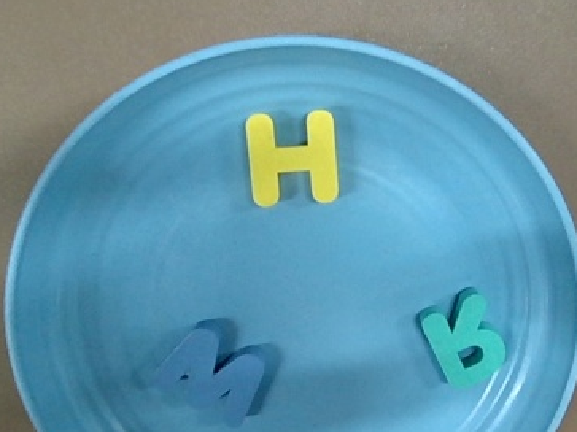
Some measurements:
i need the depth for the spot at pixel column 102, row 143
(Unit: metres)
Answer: 0.206 m, roughly.
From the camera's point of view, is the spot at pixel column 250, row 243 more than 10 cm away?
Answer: yep
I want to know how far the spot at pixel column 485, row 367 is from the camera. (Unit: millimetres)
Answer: 222 mm, roughly.
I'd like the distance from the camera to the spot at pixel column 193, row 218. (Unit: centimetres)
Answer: About 22.4 cm from the camera.
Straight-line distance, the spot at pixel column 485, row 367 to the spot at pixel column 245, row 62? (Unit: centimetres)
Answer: About 13.8 cm.
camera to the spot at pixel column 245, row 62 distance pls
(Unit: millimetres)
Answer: Roughly 199 mm.
